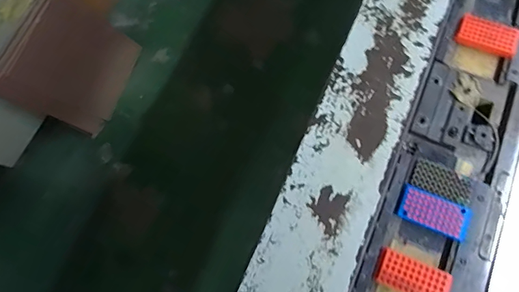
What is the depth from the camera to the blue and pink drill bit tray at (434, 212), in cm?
69.2
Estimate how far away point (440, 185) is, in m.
0.703
